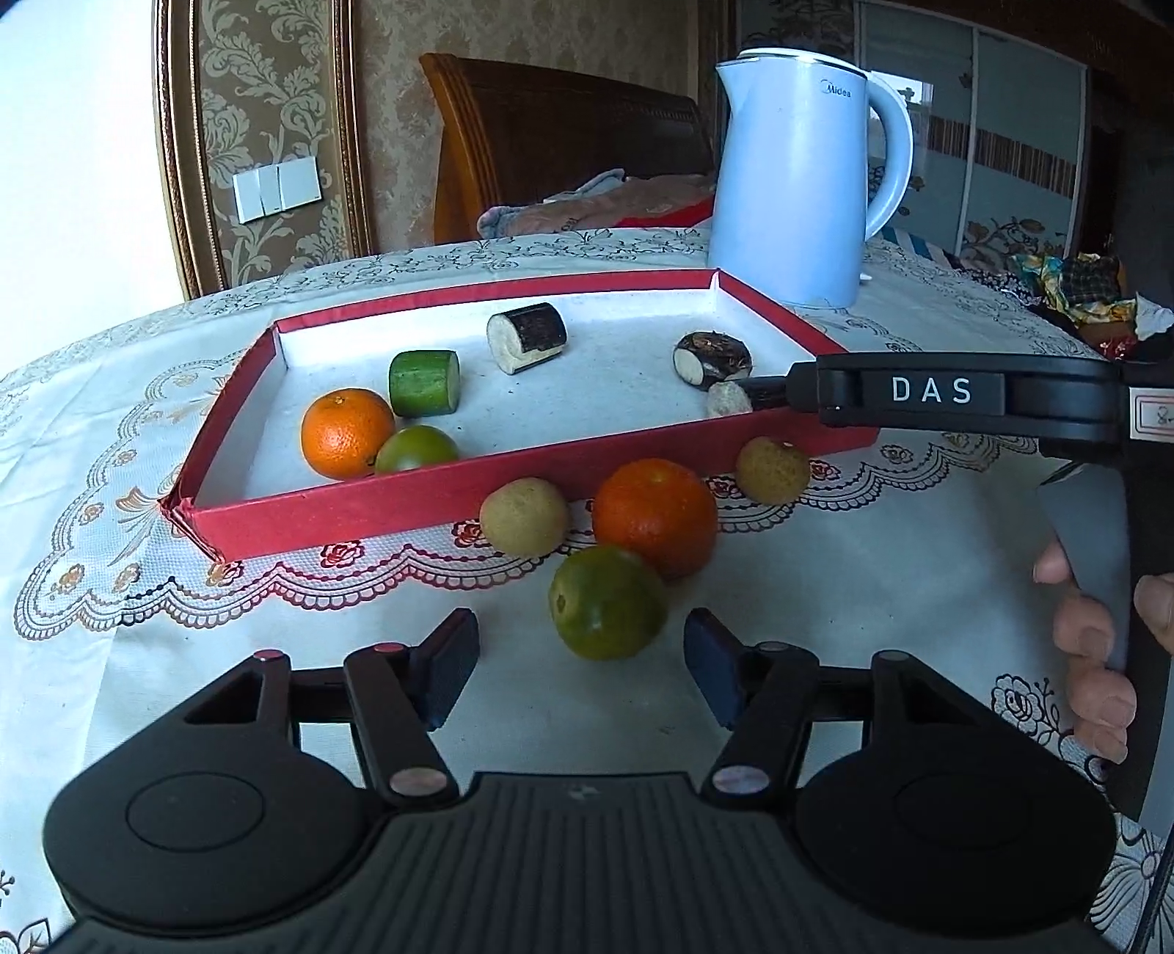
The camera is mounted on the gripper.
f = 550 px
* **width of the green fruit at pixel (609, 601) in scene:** 3 cm
